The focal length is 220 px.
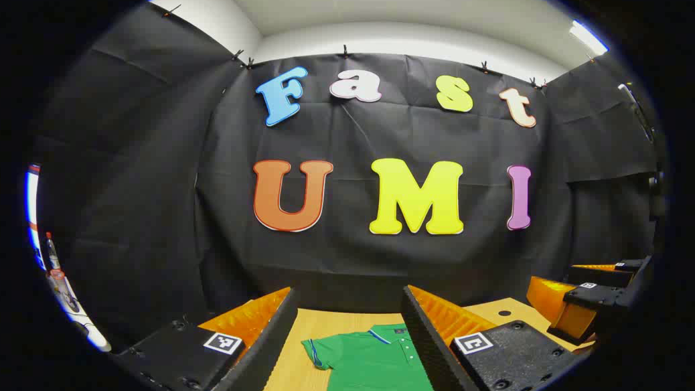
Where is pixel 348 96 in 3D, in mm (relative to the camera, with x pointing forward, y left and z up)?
(721, -1, 417)

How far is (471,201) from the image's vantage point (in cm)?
64.3

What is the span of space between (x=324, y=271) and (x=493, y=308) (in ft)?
2.113

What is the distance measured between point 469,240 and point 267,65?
116.2 cm

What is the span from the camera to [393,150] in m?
0.687

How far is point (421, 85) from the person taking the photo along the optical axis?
2.338ft

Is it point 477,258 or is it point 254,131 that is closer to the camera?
point 477,258

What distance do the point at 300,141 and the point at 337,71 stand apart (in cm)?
37.8

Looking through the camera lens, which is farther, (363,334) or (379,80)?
(379,80)

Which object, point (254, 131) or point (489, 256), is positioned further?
point (254, 131)

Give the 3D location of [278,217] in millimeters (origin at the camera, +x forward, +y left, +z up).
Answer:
(648, 217, -79)

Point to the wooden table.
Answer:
[290, 380]

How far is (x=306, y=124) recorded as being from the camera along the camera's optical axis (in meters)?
0.724

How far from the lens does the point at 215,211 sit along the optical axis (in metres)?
0.636

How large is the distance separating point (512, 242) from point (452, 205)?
30.2cm

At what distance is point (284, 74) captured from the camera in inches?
29.56

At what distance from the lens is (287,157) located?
696mm

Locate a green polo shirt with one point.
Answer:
[381,376]

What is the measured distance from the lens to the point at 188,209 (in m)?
0.617
